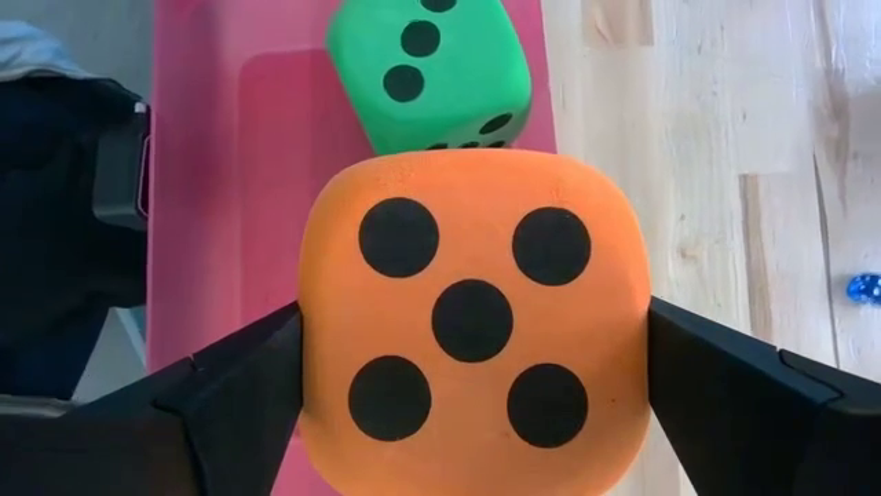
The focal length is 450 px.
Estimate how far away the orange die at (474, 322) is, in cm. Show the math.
Physical size ~ 7.3 cm
Edge pixels: (304, 322), (646, 322)
Size in the image = 646 - 304 = 342 px
Distance from the camera = focal length * physical size / size in the image = 450 * 7.3 / 342 = 9.6 cm
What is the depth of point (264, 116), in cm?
27.4
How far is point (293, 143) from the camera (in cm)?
27.2
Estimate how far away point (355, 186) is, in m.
0.10
